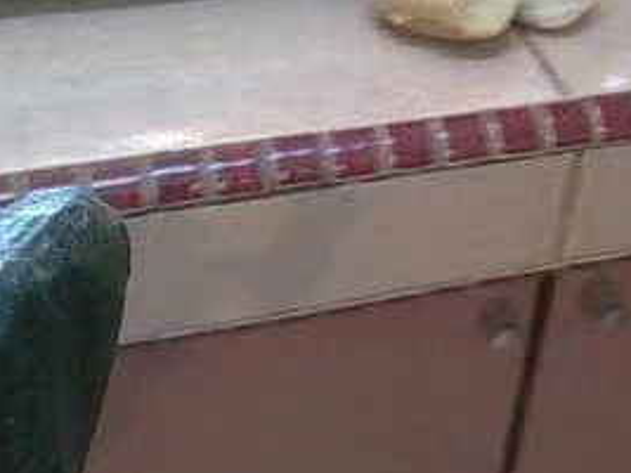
depth at the spot at (57, 152):
32cm
which farther the spot at (601, 81) or the spot at (261, 452):
the spot at (261, 452)
camera range gap the spot at (532, 400) over the spot at (563, 214):
18cm
depth reading for the spot at (464, 53):
36cm
viewer distance to the spot at (544, 256):
37cm
